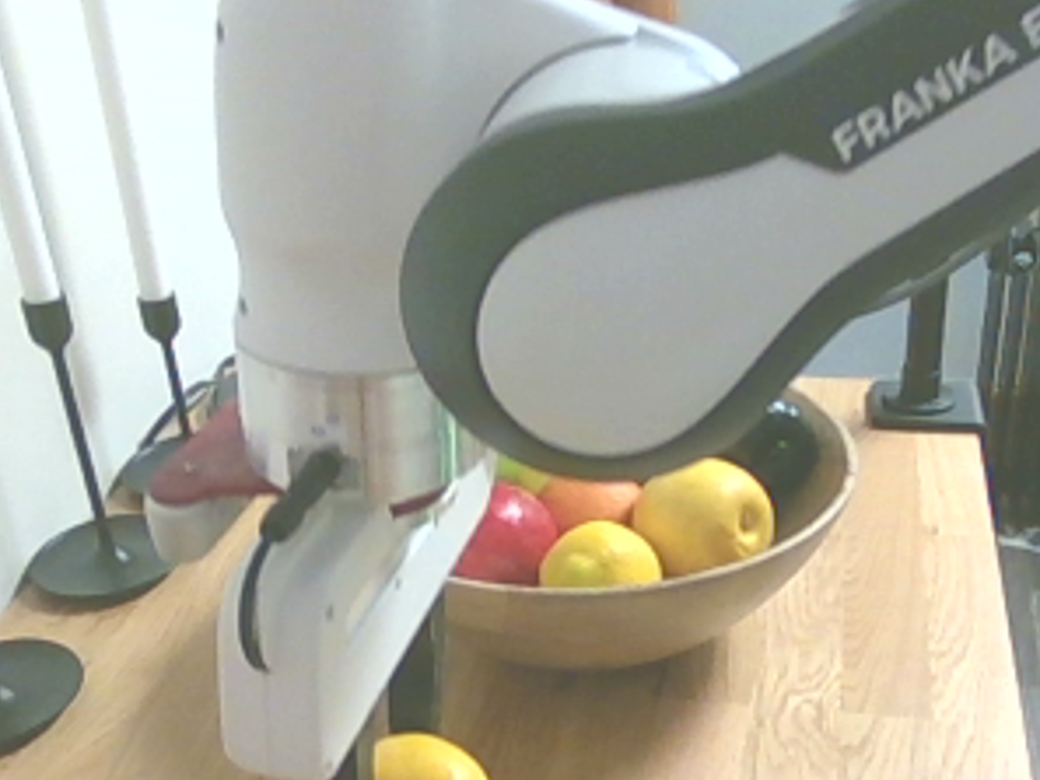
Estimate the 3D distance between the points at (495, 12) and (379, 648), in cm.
21.5
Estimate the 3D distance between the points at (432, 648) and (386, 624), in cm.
9.2
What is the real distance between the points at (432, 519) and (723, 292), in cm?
22.4
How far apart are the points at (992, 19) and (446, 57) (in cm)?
16.0
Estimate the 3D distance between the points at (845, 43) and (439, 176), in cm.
14.2
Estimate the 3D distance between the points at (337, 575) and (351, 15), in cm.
16.6
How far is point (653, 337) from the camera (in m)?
0.327
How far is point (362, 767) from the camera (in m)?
0.510
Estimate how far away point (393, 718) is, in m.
0.596
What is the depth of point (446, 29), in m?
0.399
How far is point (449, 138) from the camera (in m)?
0.413
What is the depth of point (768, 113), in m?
0.315
